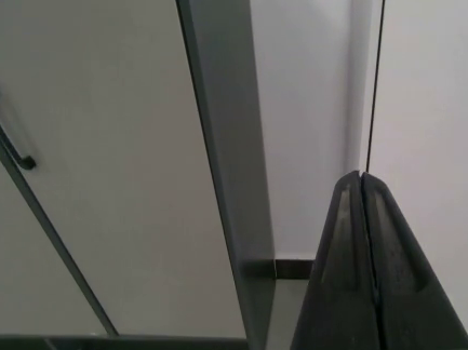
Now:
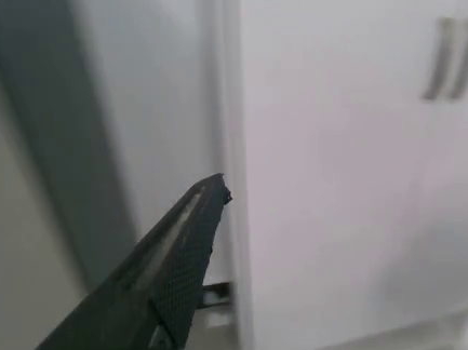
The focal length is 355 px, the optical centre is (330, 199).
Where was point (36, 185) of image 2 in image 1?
[202, 123]
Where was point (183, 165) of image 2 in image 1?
[318, 143]
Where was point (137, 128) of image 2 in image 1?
[284, 102]
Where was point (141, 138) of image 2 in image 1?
[286, 113]
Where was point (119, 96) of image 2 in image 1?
[274, 72]
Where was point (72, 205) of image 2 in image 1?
[225, 152]
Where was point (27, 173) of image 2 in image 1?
[197, 112]
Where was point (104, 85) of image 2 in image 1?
[263, 61]
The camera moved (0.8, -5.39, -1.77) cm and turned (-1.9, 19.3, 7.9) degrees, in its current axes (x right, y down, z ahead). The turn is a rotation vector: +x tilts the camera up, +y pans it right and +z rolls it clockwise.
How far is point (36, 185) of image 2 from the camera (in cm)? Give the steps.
In image 1: (202, 123)
Lens distortion: small
Without the rotation = (202, 123) rotated by (1.9, -19.3, -7.9) degrees = (26, 124)
Shift in y = 124 − 185 = -61 px
Pixels from centre = 124 − 199 = -75 px
Depth = (focal length × move down − pixels from centre × move ahead) ÷ shift = (355 × (-5.39) − (-75) × (-1.77)) ÷ (-61) = (-1913.45 − 132.75) ÷ (-61) = -2046.2 ÷ (-61) = 33.5 cm
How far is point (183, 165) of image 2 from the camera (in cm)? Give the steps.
In image 1: (318, 143)
Lens distortion: small
Without the rotation = (318, 143) rotated by (1.9, -19.3, -7.9) degrees = (183, 137)
Shift in y = 137 − 165 = -28 px
Pixels from centre = 137 − 199 = -62 px
Depth = (focal length × move down − pixels from centre × move ahead) ÷ shift = (355 × (-5.39) − (-62) × (-1.77)) ÷ (-28) = (-1913.45 − 109.74) ÷ (-28) = -2023.19 ÷ (-28) = 72.3 cm
